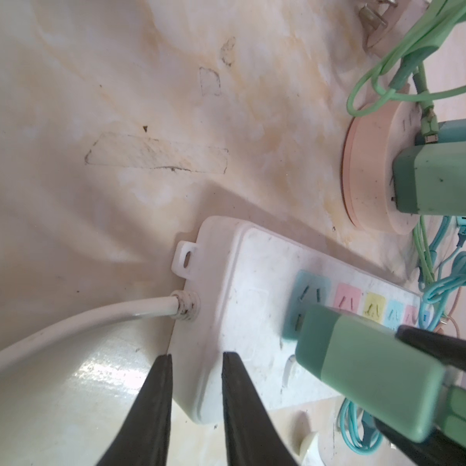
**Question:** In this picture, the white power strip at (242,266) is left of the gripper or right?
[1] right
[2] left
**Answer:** 1

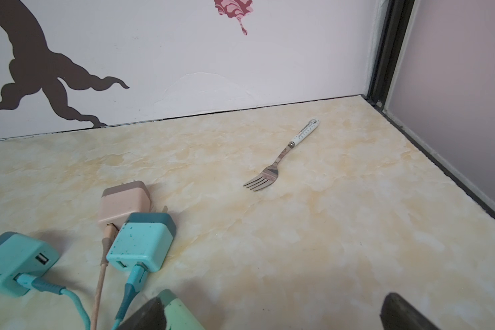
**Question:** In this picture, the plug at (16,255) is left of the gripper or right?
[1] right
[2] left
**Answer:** 2

